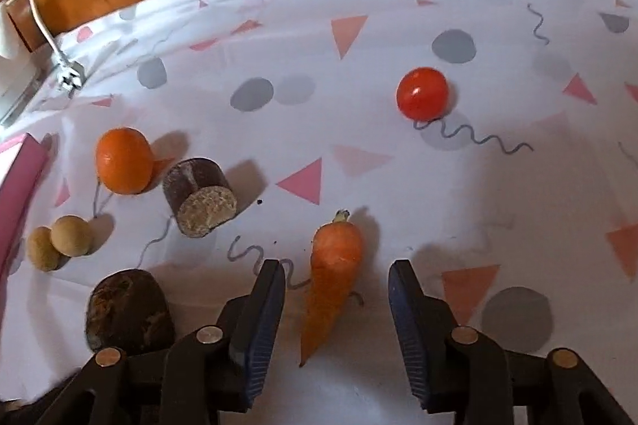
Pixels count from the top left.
1. Hey, how wide's the tomato?
0.031 metres
2. In this image, which is closer: the tan balls or the carrot?
the carrot
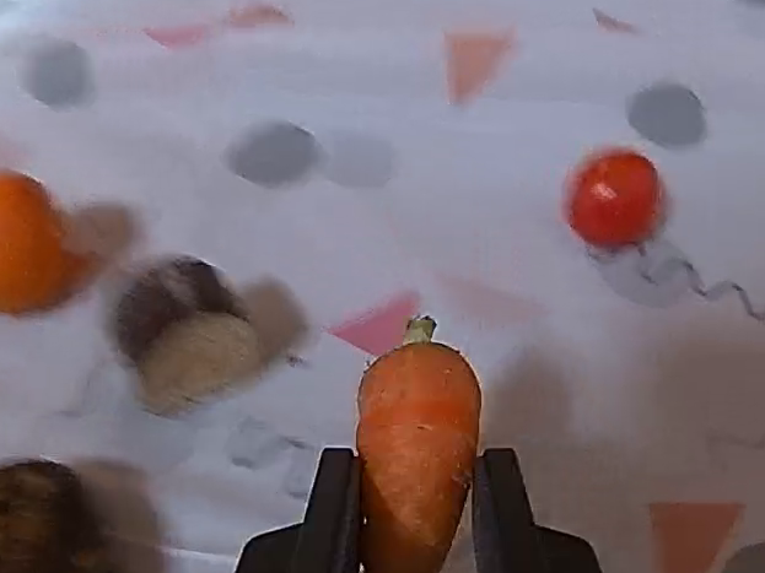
3. Hey, how wide's the red tomato?
0.029 metres
4. In this image, which is closer: the red tomato or the carrot?
the carrot
